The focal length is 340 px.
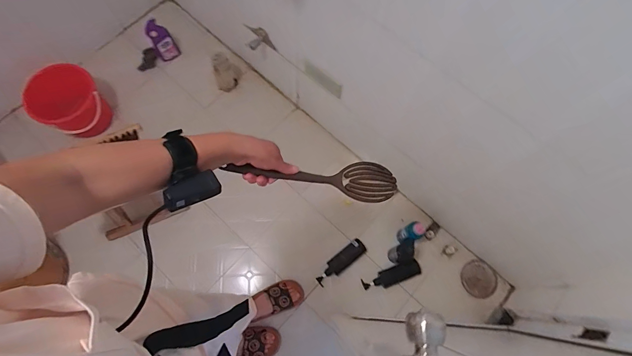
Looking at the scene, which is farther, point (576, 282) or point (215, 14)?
point (215, 14)

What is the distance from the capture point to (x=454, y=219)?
136.0 centimetres

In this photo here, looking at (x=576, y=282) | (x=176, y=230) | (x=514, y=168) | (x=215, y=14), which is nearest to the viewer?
(x=576, y=282)

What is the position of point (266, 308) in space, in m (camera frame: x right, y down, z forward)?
(-0.180, 0.476, 1.254)

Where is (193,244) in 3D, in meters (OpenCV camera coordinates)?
(-0.479, 0.259, 1.345)

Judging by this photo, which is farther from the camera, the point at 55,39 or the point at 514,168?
the point at 55,39

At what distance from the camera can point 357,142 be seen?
1.418 meters

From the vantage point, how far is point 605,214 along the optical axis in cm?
103.6

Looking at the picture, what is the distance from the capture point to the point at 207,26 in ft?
4.964

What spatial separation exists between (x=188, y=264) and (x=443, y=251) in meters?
1.012

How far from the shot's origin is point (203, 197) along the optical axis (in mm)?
455

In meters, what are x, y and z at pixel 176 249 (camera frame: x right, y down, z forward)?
(-0.541, 0.277, 1.333)

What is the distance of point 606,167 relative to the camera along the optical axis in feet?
3.443

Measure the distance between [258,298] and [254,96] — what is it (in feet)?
2.751

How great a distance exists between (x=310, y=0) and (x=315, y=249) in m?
0.889

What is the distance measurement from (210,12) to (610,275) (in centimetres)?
168.6

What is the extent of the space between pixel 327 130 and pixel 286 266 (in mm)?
593

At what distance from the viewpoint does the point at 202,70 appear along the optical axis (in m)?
1.425

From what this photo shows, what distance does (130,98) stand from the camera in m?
1.483

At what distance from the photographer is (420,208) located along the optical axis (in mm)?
1411

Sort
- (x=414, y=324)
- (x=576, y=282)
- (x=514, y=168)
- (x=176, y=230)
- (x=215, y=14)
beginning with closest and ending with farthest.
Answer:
1. (x=414, y=324)
2. (x=576, y=282)
3. (x=514, y=168)
4. (x=176, y=230)
5. (x=215, y=14)

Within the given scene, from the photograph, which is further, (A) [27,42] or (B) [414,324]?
(A) [27,42]

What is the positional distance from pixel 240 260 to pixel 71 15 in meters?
1.140
